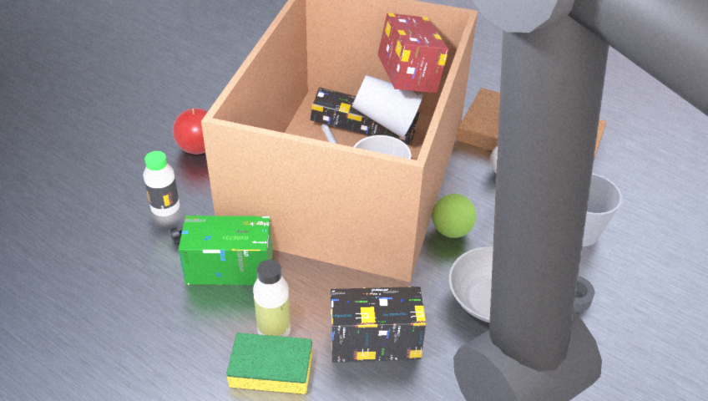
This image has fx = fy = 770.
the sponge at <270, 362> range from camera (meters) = 0.966
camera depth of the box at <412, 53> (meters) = 1.140
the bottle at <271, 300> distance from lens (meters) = 0.963
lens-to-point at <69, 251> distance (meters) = 1.134
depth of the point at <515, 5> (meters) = 0.510
